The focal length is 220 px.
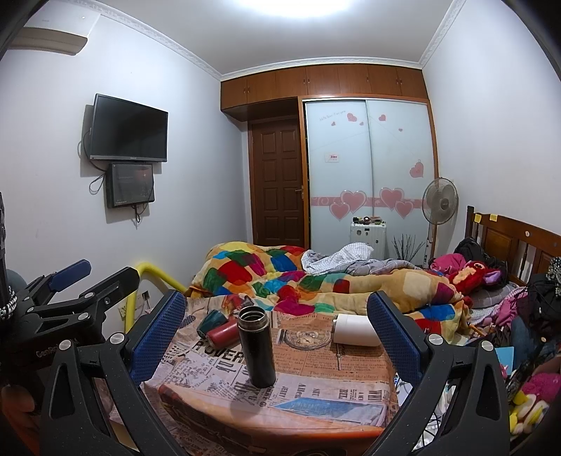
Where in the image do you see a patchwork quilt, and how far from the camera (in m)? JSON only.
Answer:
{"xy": [316, 281], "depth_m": 1.065}

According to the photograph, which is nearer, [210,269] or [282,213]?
[210,269]

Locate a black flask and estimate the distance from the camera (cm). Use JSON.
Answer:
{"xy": [257, 346], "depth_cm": 37.4}

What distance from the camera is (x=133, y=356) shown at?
74 mm

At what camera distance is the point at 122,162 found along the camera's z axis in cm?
115.4

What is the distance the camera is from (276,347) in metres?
0.545

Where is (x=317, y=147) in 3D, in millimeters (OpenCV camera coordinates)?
(489, -942, 2263)

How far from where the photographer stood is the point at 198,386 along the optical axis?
40.3 cm

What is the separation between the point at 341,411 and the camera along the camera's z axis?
31.4cm

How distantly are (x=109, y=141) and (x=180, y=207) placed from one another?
968 mm

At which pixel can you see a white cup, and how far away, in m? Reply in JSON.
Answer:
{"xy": [354, 330], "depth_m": 0.485}

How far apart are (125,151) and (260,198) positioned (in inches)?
88.05

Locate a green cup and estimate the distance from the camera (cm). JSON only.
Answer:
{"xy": [210, 319], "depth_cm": 59.2}

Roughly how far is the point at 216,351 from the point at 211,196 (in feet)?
6.833

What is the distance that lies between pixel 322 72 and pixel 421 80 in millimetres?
1245

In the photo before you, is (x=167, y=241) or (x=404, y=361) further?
(x=167, y=241)

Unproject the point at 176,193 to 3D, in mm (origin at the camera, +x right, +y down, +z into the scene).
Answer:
(-878, -350, 1816)

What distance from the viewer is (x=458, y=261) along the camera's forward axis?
3.530 ft

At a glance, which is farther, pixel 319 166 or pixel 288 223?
pixel 288 223

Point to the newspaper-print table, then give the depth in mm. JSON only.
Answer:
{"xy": [333, 372], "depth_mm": 429}

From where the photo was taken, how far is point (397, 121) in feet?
6.218

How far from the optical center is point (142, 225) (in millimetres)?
1432

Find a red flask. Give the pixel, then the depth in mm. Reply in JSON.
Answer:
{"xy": [222, 332], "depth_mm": 547}
